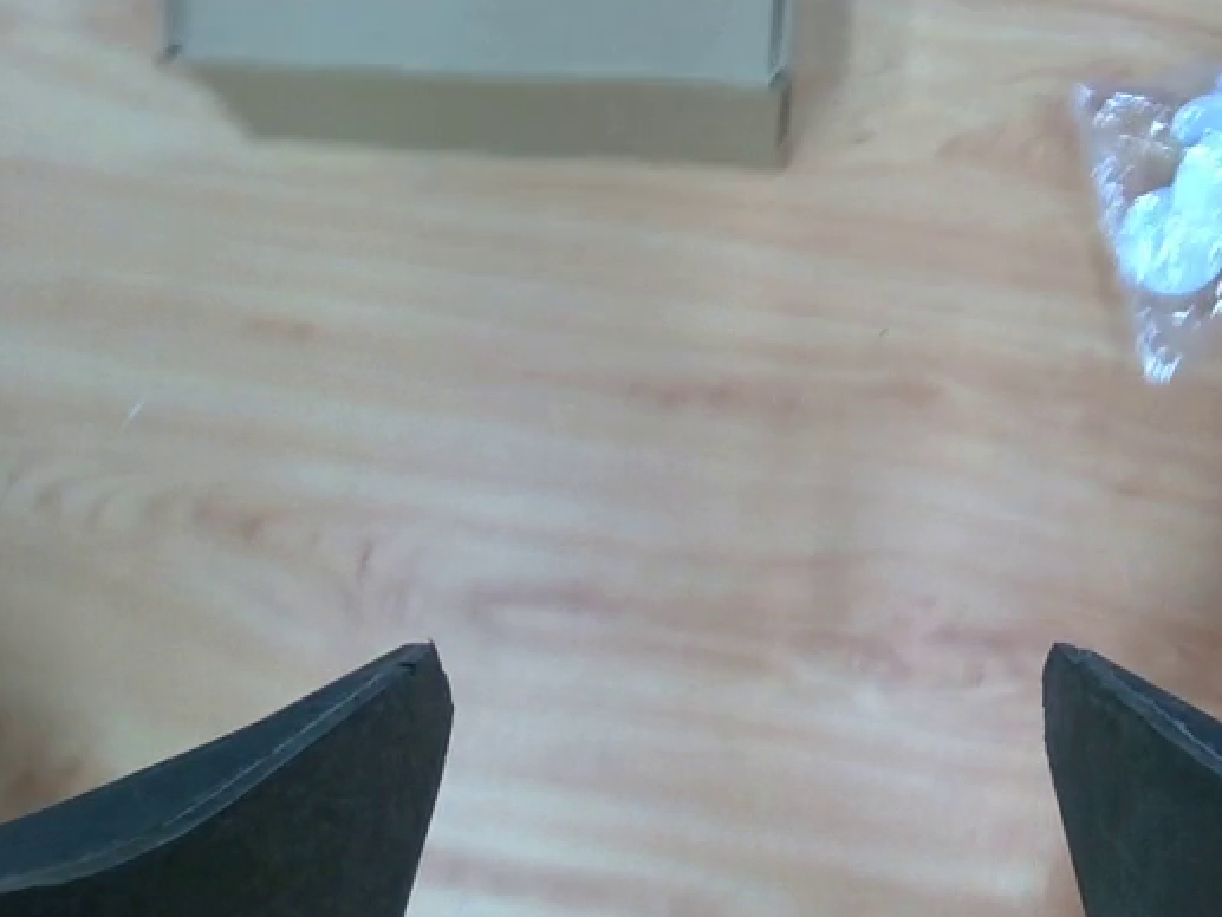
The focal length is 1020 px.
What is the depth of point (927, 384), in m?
0.337
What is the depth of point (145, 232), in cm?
34.2
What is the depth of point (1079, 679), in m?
0.133
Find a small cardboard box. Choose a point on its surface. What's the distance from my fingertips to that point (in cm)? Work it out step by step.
Where the fingertips would meet: at (705, 672), depth ≈ 14.9 cm
Small cardboard box: at (566, 72), depth ≈ 28.5 cm
Ahead = object depth - fingertip depth = 28.5 - 14.9 = 13.6 cm
Right of the fingertips ≈ -4.5 cm
Down from the fingertips ≈ -15.3 cm
Total distance = sqrt(ahead^2 + right^2 + down^2) = sqrt(13.6^2 + (-4.5)^2 + (-15.3)^2) = 21.0 cm
